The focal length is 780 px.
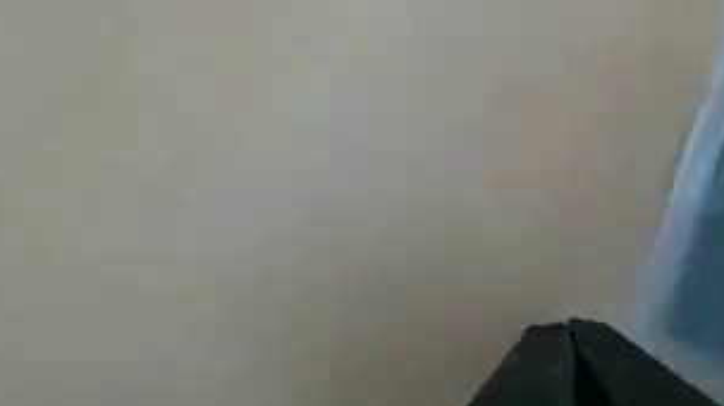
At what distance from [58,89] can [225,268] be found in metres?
0.029

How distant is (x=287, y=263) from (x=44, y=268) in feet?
0.091

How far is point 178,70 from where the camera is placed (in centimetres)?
9.7

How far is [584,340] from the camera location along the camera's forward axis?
93 mm

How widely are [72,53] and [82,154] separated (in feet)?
0.039

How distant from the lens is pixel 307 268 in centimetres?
9.7

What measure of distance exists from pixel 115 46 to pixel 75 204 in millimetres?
19

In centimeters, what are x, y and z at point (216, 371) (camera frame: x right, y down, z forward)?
(-1.7, 2.0, 9.5)

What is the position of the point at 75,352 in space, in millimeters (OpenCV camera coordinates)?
(-33, 17, 96)

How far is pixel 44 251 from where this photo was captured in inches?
3.83

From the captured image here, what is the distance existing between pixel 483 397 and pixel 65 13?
0.066 m

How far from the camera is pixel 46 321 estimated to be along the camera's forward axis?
0.317ft

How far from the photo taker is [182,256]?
96 millimetres

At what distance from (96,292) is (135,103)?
0.023 m

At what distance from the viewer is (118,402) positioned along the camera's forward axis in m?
0.095

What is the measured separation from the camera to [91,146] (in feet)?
0.320

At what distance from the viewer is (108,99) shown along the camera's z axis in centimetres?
9.7

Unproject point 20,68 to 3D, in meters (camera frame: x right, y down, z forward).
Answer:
(-0.039, -0.016, 0.098)
